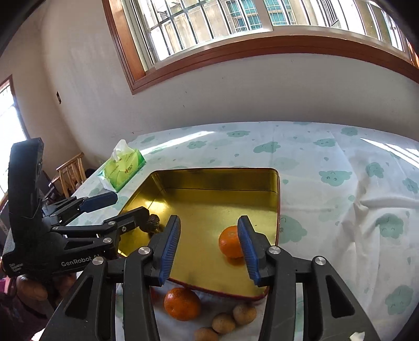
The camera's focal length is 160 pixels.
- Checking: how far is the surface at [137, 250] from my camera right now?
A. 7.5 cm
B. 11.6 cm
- A. 7.5 cm
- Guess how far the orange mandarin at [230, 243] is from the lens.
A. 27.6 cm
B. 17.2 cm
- B. 17.2 cm
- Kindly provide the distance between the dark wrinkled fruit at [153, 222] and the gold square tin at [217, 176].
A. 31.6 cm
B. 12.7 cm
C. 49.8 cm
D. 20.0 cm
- B. 12.7 cm
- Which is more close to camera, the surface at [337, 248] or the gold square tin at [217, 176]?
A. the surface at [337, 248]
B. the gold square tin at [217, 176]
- A. the surface at [337, 248]
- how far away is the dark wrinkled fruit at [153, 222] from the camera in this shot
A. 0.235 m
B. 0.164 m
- A. 0.235 m
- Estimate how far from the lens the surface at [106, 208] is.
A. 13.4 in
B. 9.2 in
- A. 13.4 in
